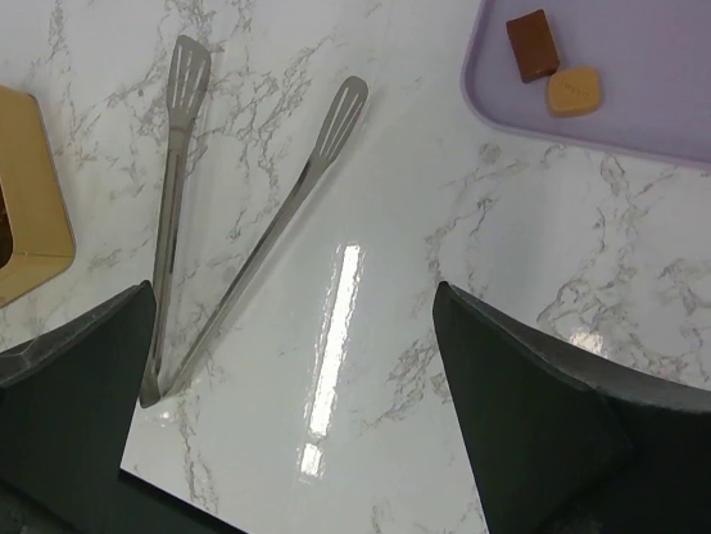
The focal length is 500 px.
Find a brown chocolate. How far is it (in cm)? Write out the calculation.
Position in the image: (529, 32)
Edge pixels: (524, 15), (542, 76)
Apparent size = sqrt((542 - 524)^2 + (76 - 15)^2) = 64 px
Actual size: about 3.7 cm
Depth = focal length * actual size / apparent size = 500 * 3.7 / 64 = 28.9 cm
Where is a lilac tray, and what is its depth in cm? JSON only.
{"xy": [626, 17], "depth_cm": 27.9}
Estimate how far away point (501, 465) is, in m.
0.102
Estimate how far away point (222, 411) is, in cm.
35.8
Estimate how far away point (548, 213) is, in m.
0.287
